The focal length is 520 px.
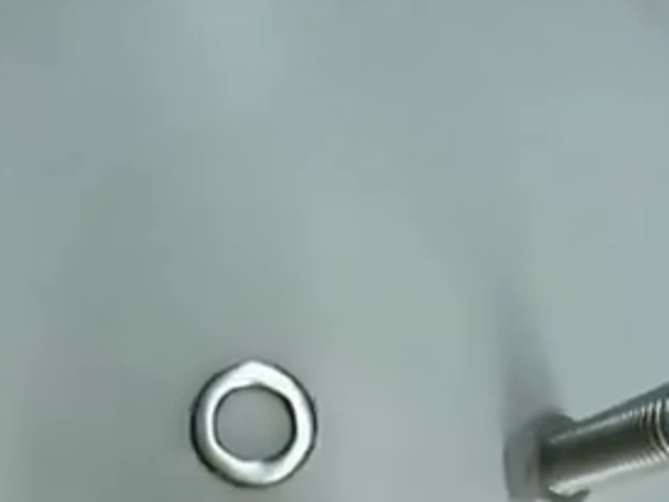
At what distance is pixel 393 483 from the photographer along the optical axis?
136mm

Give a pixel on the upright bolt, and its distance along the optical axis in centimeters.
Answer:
[608,449], 10.8 centimeters

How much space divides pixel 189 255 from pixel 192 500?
0.249 feet

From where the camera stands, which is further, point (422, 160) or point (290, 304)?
point (422, 160)

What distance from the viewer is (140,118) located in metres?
0.188

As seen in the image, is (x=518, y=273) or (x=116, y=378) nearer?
(x=116, y=378)

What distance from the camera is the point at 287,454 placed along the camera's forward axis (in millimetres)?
134

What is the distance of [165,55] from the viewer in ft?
0.691

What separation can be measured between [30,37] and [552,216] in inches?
9.74

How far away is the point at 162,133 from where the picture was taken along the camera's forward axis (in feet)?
0.609

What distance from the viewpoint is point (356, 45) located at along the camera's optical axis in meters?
0.232

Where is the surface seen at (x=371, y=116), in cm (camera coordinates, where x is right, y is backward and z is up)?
(1.6, -20.7, 5.5)

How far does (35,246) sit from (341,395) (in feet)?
0.364

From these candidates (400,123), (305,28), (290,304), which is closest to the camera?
(290,304)

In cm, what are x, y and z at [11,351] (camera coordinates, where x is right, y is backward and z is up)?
(-9.7, -13.4, -2.7)

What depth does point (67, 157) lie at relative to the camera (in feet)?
0.572

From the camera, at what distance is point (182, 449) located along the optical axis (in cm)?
12.9

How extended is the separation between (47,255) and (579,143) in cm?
23.2
